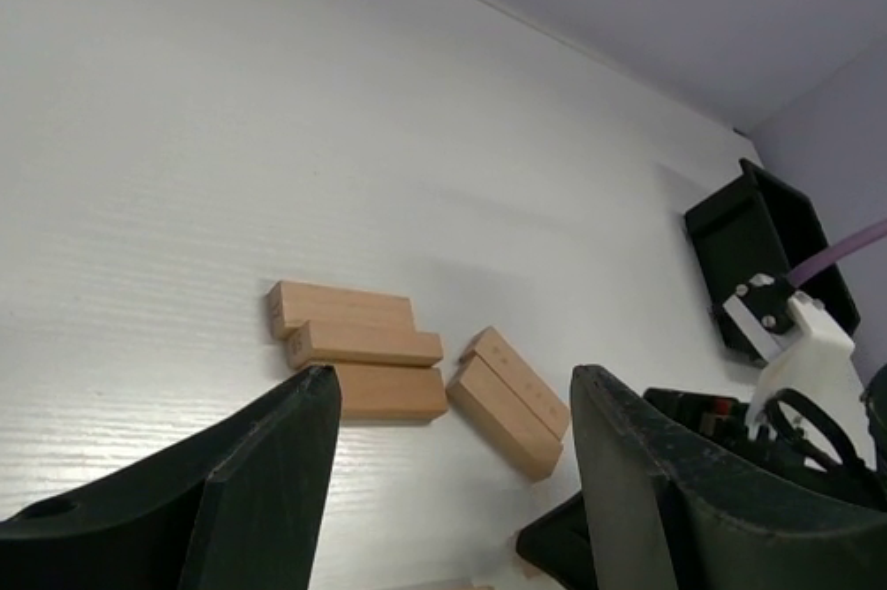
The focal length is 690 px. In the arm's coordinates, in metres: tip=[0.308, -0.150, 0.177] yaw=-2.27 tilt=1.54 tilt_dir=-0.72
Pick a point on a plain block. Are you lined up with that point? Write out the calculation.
Plain block: at (322, 340)
Going straight down, the gripper lands at: (187, 562)
Offset right in the image ≈ 0.029 m
Offset up in the image ≈ 0.099 m
Image right, in the arm's axes = (cos(yaw), sin(yaw)) = (cos(-2.27), sin(-2.27)) = (-0.644, -0.765)
Image up, in the arm's axes = (-sin(yaw), cos(yaw)) = (0.765, -0.644)
Move = offset right × image right + offset up × image up = 0.029 × (-0.644, -0.765) + 0.099 × (0.765, -0.644) = (0.057, -0.086) m
Goal = tip + move = (0.308, -0.150) + (0.057, -0.086) = (0.365, -0.236) m
Length of the move = √(0.057² + (-0.086)²) = 0.103 m
Lined up (within 0.02 m)? 0.103 ≥ 0.02, so no
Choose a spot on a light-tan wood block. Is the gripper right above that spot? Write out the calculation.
Light-tan wood block: at (479, 393)
Going straight down, the gripper lands at: (187, 562)
Offset right in the image ≈ 0.127 m
Offset up in the image ≈ 0.109 m
Image right, in the arm's axes = (cos(yaw), sin(yaw)) = (cos(-2.27), sin(-2.27)) = (-0.644, -0.765)
Image up, in the arm's axes = (-sin(yaw), cos(yaw)) = (0.765, -0.644)
Move = offset right × image right + offset up × image up = 0.127 × (-0.644, -0.765) + 0.109 × (0.765, -0.644) = (0.002, -0.167) m
Goal = tip + move = (0.308, -0.150) + (0.002, -0.167) = (0.310, -0.317) m
Length of the move = √(0.002² + (-0.167)²) = 0.167 m
Lined up (within 0.02 m)? 0.167 ≥ 0.02, so no
